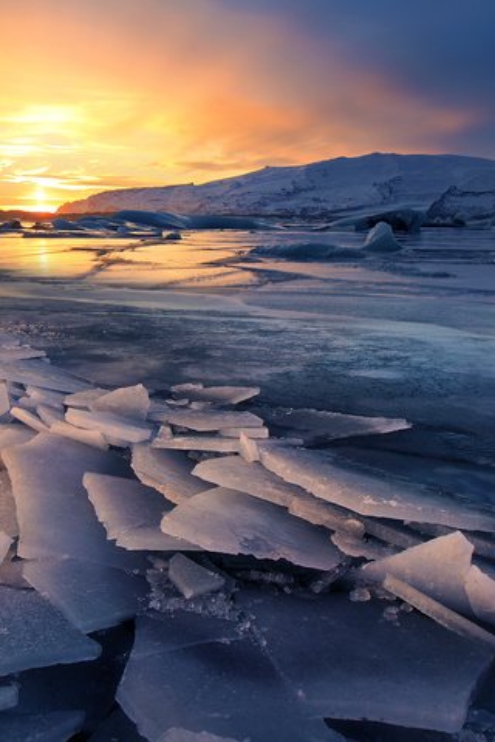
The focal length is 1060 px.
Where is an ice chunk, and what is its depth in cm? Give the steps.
Location: (249, 529)
Edges: (172, 510), (341, 554)
Size in the image = sqrt((341 - 172)^2 + (554 - 510)^2) = 175 px
Real size ≈ 55.0 cm
Depth = focal length * real size / size in the image = 1060 * 55.0 / 175 = 333.1 cm
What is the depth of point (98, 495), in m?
3.63
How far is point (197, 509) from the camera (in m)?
3.42
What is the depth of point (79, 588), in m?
3.16
